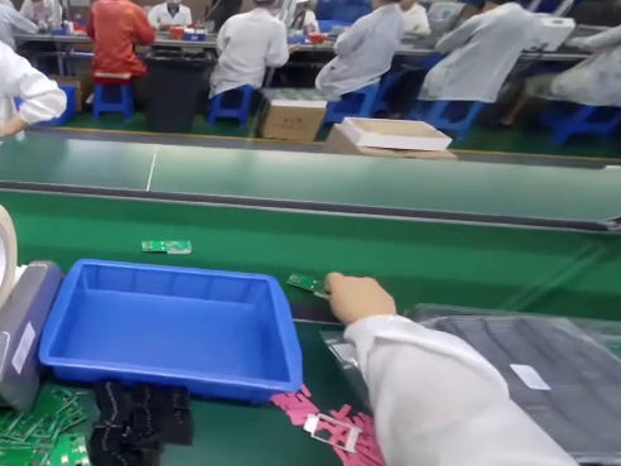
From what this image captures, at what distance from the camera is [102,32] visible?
109.14 inches

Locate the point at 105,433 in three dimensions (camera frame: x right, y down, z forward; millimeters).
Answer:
(-163, 236, 302)

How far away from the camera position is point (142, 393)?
0.354 meters

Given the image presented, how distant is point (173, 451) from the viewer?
1.099 feet

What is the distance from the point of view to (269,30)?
318.4 cm

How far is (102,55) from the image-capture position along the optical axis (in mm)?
2840

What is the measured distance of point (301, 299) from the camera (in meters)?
0.618

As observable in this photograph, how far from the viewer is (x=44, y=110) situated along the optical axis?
100.5 centimetres

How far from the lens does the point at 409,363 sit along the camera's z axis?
410mm

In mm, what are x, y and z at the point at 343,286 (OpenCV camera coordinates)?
(37, 89, 565)

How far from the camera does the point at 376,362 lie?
16.90 inches
